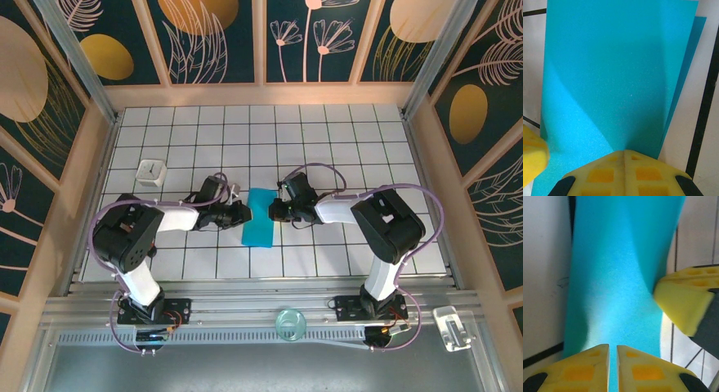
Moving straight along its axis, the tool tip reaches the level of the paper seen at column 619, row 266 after 3.2 centimeters.
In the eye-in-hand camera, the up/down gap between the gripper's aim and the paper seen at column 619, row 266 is 3.5 centimeters up.
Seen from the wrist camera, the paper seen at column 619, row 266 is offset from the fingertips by 0.4 centimeters right.
